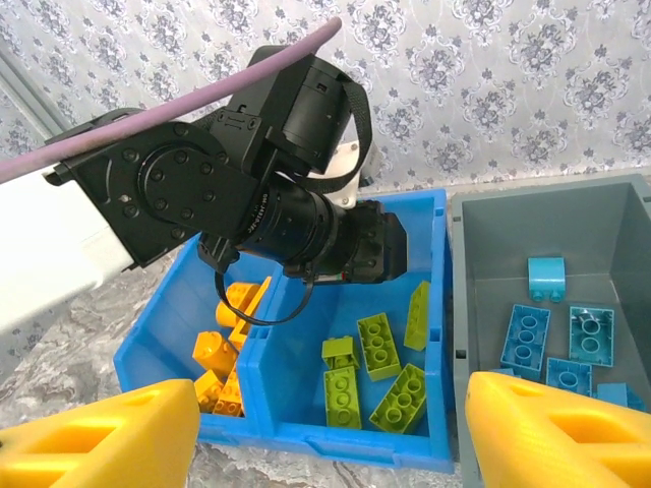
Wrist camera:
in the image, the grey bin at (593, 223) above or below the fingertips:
above
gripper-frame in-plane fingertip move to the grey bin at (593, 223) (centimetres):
24.1 right, then 6.2 down
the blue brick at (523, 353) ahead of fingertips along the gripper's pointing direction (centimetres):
20.7
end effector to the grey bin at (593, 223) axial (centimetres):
26.0
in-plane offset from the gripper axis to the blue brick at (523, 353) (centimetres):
17.5 right, then 16.6 down
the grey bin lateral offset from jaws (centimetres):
24.1 right
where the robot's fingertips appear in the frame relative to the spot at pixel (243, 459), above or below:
above
